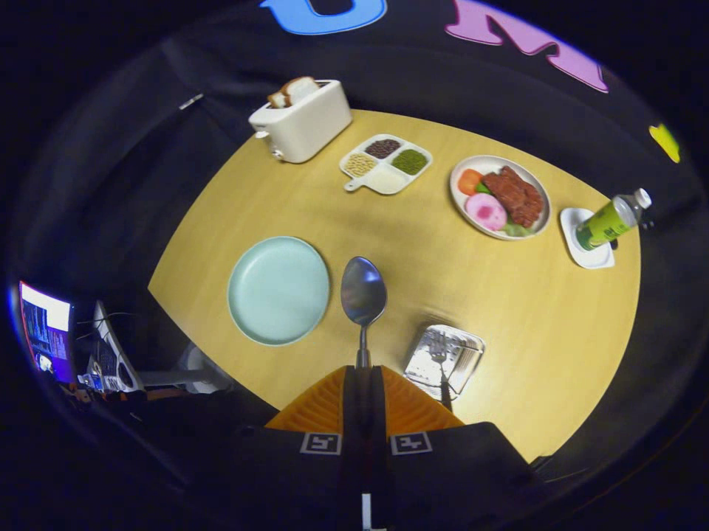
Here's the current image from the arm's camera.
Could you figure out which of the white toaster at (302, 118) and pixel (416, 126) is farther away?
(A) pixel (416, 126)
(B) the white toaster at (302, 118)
(A) pixel (416, 126)
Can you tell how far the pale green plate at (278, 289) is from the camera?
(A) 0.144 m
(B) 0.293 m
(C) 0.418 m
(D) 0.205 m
(C) 0.418 m
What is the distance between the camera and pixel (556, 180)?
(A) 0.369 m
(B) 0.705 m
(A) 0.369 m
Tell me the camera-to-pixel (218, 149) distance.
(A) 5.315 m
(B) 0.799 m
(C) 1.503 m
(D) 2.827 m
(B) 0.799 m
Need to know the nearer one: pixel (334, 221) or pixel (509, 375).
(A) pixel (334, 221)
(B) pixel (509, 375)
(B) pixel (509, 375)
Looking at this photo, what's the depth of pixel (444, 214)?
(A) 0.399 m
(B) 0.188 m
(A) 0.399 m
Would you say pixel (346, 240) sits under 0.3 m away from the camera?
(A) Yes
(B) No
(B) No
